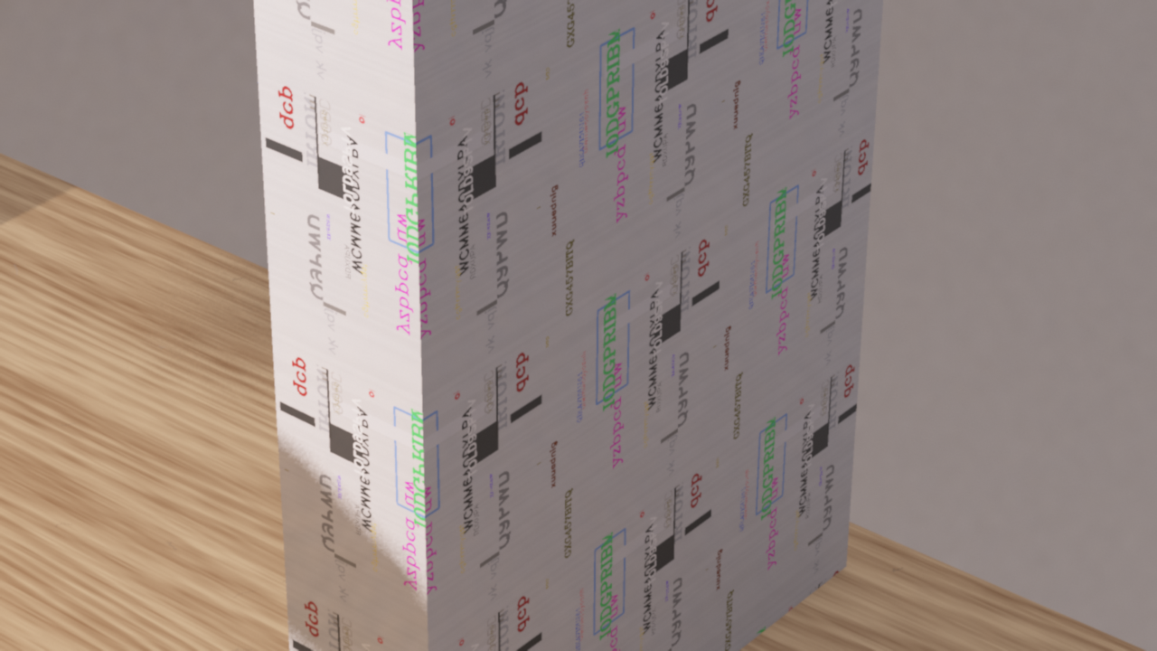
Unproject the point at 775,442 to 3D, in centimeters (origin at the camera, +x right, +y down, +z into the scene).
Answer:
(6.1, 3.6, 91.8)

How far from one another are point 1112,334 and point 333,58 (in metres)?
1.73

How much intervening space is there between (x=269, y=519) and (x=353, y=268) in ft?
0.87

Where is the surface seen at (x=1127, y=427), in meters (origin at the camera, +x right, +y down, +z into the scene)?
(0.422, 0.078, 2.274)

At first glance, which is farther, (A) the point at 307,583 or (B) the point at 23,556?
(B) the point at 23,556

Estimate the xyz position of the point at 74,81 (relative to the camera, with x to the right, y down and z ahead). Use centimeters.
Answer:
(-47.2, -22.8, 277.1)

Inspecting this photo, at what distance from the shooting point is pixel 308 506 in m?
0.81

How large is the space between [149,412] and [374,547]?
11.16 inches

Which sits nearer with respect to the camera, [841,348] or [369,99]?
[369,99]

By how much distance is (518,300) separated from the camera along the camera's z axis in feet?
2.56

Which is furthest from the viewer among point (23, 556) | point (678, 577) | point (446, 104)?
point (23, 556)

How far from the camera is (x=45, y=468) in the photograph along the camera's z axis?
3.390 ft

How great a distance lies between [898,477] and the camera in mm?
2212

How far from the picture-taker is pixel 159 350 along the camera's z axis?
1101mm

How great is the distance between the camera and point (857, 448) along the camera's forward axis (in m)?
2.25

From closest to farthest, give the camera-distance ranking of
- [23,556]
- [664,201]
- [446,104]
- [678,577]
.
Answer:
[446,104] < [664,201] < [678,577] < [23,556]

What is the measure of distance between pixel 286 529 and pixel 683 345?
0.416 ft

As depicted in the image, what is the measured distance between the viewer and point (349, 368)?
776 mm

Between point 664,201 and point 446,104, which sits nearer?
point 446,104

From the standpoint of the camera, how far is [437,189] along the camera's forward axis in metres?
0.74

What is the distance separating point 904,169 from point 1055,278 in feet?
0.72

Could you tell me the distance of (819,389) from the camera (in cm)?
92.9

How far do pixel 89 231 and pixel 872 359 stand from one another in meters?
1.26
